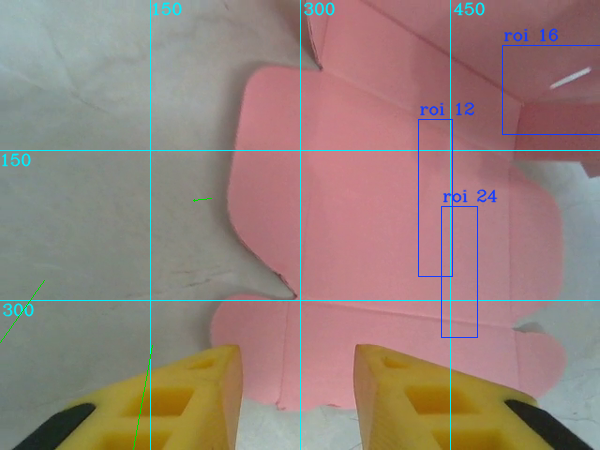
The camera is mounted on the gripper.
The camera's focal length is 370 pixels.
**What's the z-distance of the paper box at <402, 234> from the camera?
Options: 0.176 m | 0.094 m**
0.176 m

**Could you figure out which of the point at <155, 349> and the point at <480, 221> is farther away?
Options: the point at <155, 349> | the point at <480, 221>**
the point at <480, 221>

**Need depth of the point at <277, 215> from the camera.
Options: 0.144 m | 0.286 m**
0.144 m

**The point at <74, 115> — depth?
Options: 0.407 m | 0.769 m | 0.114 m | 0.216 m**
0.114 m

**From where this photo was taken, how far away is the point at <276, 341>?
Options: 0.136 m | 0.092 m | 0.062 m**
0.136 m

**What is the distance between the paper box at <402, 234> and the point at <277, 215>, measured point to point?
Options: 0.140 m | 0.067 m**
0.067 m

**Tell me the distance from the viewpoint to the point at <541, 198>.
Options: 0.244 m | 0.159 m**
0.244 m

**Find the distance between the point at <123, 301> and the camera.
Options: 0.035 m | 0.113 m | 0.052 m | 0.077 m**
0.113 m

